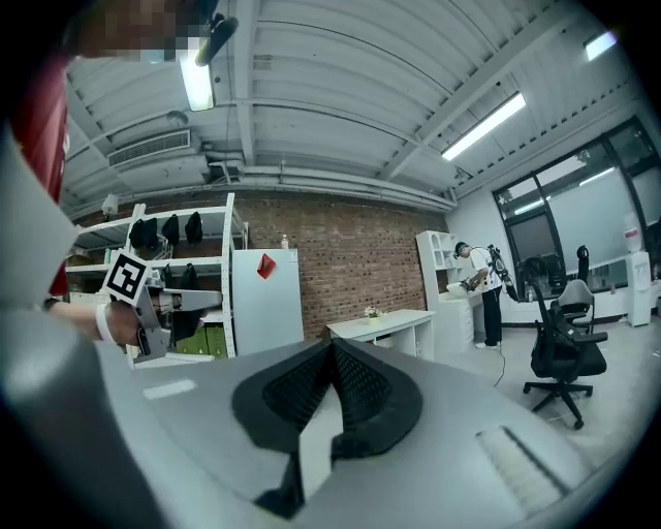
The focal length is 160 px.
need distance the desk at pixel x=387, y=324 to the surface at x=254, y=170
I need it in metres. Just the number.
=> 2.14
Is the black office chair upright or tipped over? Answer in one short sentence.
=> The black office chair is upright.
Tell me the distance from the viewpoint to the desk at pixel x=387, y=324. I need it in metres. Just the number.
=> 1.45
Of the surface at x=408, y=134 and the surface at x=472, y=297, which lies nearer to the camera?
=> surface at x=408, y=134
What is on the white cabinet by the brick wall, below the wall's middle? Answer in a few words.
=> A small potted plant
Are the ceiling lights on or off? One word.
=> On
